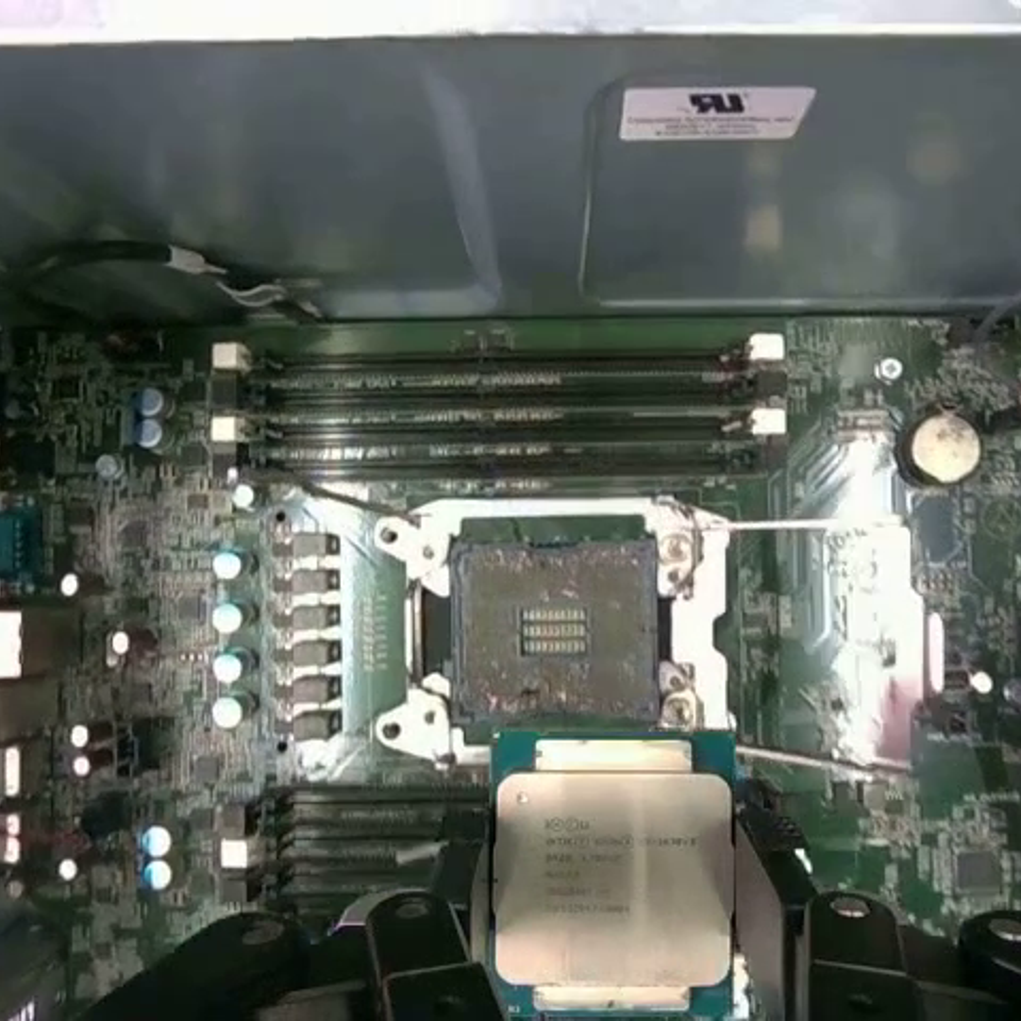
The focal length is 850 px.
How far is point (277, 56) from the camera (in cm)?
10.5
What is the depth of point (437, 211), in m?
0.179
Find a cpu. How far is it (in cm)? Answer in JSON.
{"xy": [611, 873], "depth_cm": 15.2}
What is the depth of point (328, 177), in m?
0.164
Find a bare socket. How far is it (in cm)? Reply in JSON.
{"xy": [551, 626], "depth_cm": 24.1}
